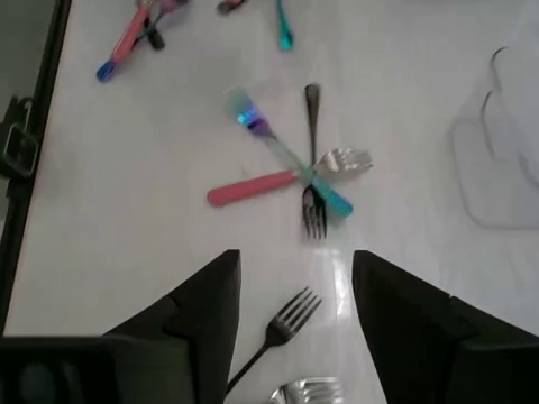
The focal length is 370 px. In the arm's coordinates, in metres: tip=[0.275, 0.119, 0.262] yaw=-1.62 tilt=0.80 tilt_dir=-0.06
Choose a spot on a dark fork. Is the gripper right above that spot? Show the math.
Dark fork: at (276, 326)
Where the gripper would land: (272, 340)
Offset right in the picture ≈ 0.003 m
Offset up in the picture ≈ 0.013 m
Picture right, in the arm's axes = (cos(yaw), sin(yaw)) = (cos(-1.62), sin(-1.62)) = (-0.049, -0.999)
Picture up, in the arm's axes = (-sin(yaw), cos(yaw)) = (0.999, -0.049)
Move = offset right × picture right + offset up × picture up = 0.003 × (-0.049, -0.999) + 0.013 × (0.999, -0.049) = (0.013, -0.004) m
Target = tip + move = (0.275, 0.119) + (0.013, -0.004) = (0.288, 0.115) m
Length of the move = √(0.013² + (-0.004)²) = 0.014 m
Lined up (within 0.02 m)? 0.014 < 0.02, so yes
